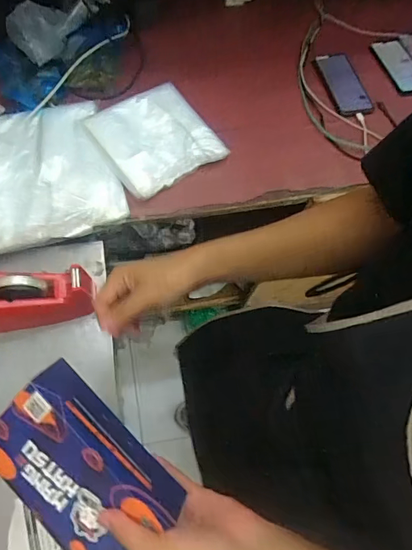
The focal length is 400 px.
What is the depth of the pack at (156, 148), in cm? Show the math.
Edge pixels: (127, 98), (180, 179)
Actual size ≈ 18.9 cm
Size in the image = √((180 - 127)² + (179 - 98)²) = 97 px
Depth = focal length × actual size / size in the image = 400 × 18.9 / 97 = 77.9 cm
